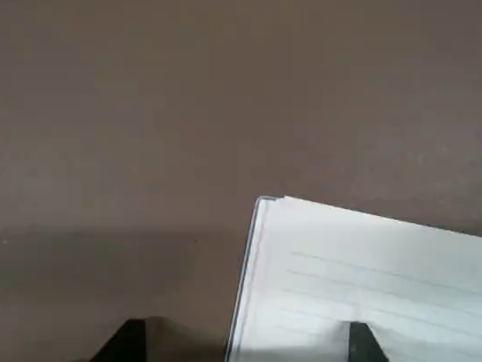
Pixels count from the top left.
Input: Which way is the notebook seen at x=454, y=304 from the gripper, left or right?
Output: Right.
